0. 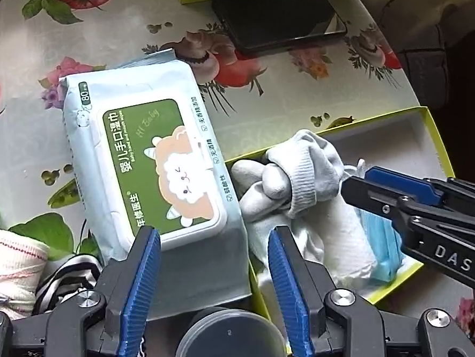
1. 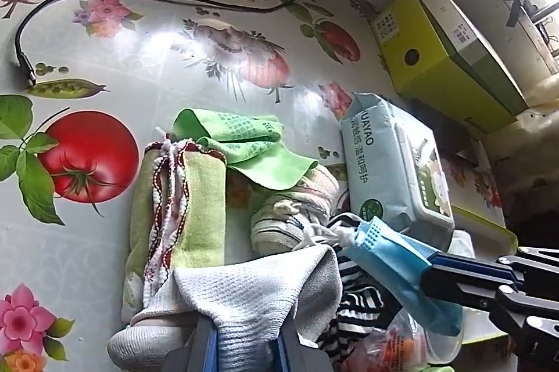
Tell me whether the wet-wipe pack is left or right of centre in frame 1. right
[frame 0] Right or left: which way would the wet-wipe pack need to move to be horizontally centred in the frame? right
